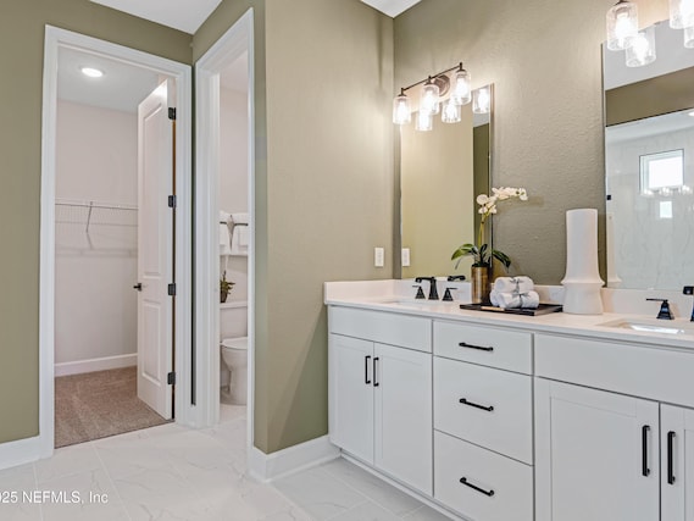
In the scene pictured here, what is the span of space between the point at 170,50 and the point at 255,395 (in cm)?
227

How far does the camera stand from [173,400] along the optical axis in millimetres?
3048

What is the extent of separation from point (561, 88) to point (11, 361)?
3039 millimetres

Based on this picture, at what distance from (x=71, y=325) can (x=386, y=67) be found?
149 inches

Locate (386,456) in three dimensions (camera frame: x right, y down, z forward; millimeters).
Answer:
(181, 905, 2039)

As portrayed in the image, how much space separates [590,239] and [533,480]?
93cm

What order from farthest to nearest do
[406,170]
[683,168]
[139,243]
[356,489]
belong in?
1. [139,243]
2. [406,170]
3. [356,489]
4. [683,168]

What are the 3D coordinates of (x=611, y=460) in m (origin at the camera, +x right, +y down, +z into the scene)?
(0.77, 0.58, 1.26)

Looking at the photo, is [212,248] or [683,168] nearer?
[683,168]

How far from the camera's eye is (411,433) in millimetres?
1911

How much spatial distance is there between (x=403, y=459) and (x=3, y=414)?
207 centimetres

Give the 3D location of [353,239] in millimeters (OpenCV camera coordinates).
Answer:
(37, -118, 2530)

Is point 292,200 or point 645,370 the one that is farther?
point 292,200

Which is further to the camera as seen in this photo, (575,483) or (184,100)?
(184,100)

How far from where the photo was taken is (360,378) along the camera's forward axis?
220cm

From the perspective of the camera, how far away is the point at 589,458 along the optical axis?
131cm

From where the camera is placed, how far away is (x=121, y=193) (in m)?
4.62

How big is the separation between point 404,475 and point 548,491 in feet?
2.27

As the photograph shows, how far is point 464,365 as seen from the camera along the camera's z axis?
169 centimetres

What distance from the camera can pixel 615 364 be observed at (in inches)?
49.4

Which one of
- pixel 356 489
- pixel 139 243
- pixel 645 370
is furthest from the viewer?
pixel 139 243

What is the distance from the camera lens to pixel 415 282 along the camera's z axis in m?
2.60

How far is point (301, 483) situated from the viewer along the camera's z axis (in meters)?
2.15
